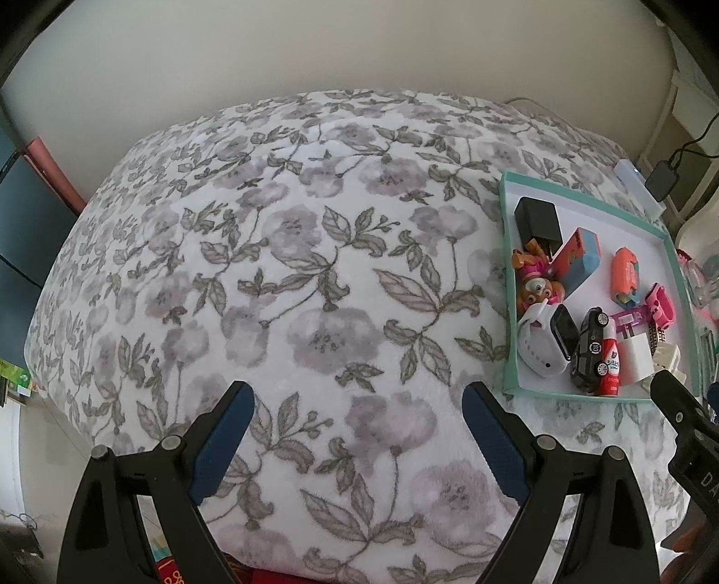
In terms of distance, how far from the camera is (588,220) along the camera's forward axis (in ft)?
0.846

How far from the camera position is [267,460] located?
18.5cm

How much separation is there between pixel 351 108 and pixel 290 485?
523 millimetres

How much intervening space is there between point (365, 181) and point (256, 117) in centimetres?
32.6

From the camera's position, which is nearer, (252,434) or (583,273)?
(583,273)

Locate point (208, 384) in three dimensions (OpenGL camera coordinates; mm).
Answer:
(-137, -82, -218)

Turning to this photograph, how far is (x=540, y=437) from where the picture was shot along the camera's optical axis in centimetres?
6.5

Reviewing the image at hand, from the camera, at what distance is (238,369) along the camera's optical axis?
0.732ft

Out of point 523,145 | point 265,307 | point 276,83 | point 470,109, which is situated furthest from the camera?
point 276,83

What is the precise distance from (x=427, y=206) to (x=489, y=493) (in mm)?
275

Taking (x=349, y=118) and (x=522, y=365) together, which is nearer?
(x=522, y=365)

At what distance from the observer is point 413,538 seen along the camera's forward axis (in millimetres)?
145

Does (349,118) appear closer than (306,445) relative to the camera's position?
No

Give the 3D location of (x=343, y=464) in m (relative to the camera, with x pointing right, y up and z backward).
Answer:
(-0.012, -0.128, -0.180)

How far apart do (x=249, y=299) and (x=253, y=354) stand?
5.6 centimetres

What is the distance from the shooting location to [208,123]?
0.487 meters

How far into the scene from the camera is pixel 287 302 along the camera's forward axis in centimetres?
24.9

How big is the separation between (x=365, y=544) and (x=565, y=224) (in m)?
0.374

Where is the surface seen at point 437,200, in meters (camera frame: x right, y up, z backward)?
(0.085, 0.101, -0.288)

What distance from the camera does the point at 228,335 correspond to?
23.9cm

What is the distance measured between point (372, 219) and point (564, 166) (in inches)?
12.44

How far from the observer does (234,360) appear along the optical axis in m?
0.228

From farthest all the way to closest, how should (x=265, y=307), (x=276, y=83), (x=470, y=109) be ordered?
(x=276, y=83), (x=470, y=109), (x=265, y=307)
